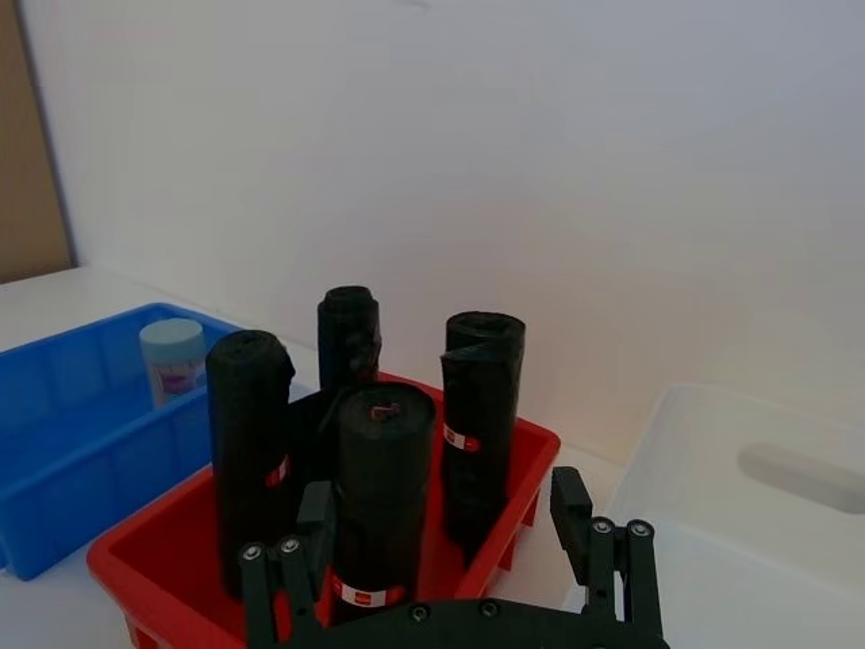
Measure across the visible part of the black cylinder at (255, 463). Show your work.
Real span ≈ 3.9 cm
Endpoints: (212, 466), (288, 461)
Span in pixels = √((288 − 212)² + (466 − 461)²) = 76 px
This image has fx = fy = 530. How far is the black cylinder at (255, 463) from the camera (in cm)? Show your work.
Depth = focal length × real span ÷ span in pixels = 530 × 3.9 ÷ 76 = 27.2 cm
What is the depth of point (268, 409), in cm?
26.5
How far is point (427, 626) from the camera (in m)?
0.108
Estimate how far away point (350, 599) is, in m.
0.242
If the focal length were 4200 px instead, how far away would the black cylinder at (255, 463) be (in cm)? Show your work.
Depth = focal length × real span ÷ span in pixels = 4200 × 3.9 ÷ 76 = 215.5 cm
